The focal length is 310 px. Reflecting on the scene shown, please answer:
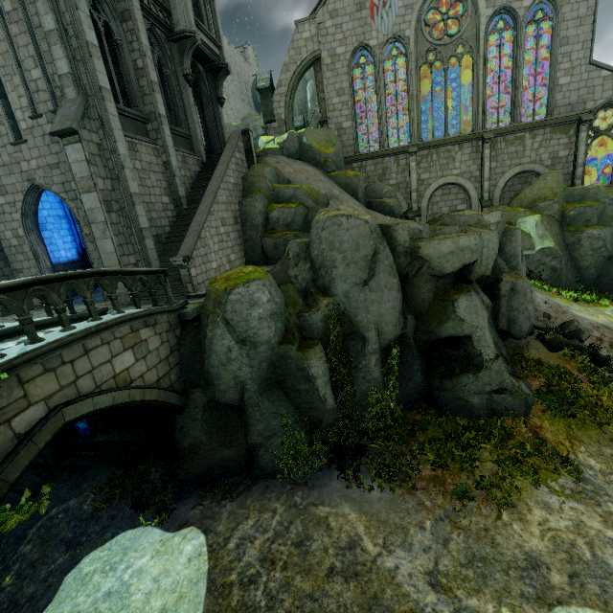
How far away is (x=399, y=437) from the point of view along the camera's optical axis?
449 inches

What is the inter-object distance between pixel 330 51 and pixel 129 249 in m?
20.7

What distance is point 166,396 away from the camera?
876cm

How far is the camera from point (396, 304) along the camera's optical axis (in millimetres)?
11148

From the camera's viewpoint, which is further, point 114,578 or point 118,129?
point 118,129

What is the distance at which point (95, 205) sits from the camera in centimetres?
1072

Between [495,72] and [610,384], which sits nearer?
[610,384]

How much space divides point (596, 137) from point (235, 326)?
27.0m

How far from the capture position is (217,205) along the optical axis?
544 inches

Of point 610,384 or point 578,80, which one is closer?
point 610,384

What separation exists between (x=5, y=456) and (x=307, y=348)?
7.08m

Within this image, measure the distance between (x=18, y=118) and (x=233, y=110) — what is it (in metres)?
40.6

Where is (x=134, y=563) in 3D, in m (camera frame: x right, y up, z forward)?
(-4.77, -7.13, 8.50)

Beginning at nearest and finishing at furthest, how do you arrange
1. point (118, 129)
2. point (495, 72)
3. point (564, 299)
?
point (118, 129)
point (564, 299)
point (495, 72)

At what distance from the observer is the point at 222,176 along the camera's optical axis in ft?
47.0

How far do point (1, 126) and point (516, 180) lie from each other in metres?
28.6

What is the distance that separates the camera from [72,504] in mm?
10422

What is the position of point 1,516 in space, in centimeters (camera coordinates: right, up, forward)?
(-448, -309, 450)

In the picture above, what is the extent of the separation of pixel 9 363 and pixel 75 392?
146cm

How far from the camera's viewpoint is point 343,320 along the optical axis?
11258mm

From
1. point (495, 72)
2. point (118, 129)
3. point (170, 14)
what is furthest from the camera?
point (495, 72)

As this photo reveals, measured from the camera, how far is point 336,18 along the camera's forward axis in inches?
832

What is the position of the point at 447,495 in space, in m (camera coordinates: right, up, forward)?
(4.19, -5.61, 9.09)
